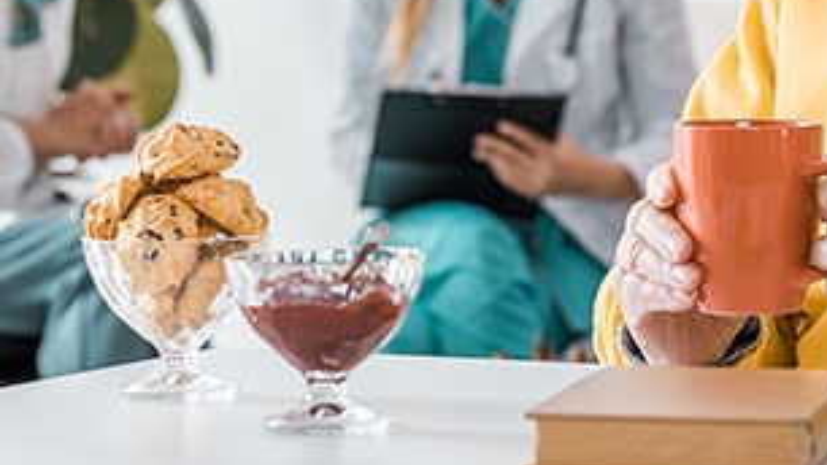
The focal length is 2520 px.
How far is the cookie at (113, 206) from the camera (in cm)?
131.2
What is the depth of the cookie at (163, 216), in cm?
130.0
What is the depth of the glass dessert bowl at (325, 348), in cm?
121.7
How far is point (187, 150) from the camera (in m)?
1.309
